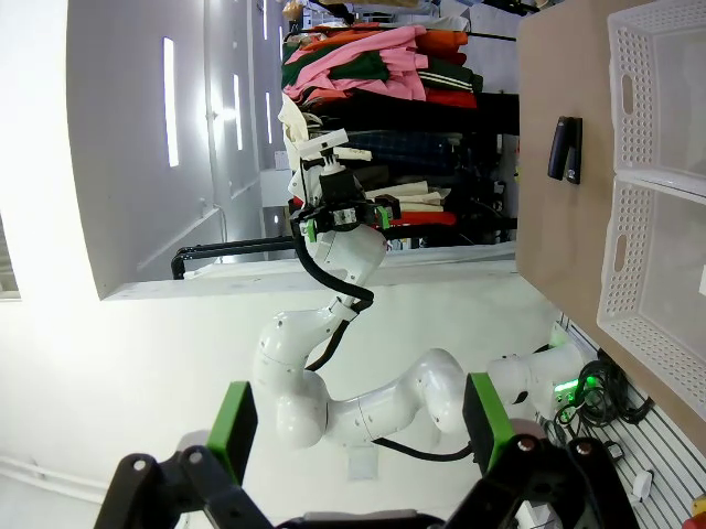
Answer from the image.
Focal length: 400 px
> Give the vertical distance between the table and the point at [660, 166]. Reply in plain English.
Relative to the table, the height of the point at [660, 166] is 0.000m.
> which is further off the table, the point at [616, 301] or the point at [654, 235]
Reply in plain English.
The one that's higher is the point at [616, 301].
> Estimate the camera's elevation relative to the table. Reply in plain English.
The lens's height over the table is 0.440m.
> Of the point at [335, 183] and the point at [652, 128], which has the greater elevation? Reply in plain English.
Of the point at [335, 183] and the point at [652, 128], the point at [335, 183] is higher.
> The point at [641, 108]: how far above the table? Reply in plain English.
Measured up from the table, the point at [641, 108] is at 0.035m.
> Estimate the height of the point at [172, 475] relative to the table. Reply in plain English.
Relative to the table, the height of the point at [172, 475] is 0.490m.
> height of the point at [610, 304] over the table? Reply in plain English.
The point at [610, 304] is 0.058m above the table.
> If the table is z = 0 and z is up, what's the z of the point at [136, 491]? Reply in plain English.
Relative to the table, the height of the point at [136, 491] is 0.496m.
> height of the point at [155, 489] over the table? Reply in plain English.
The point at [155, 489] is 0.494m above the table.
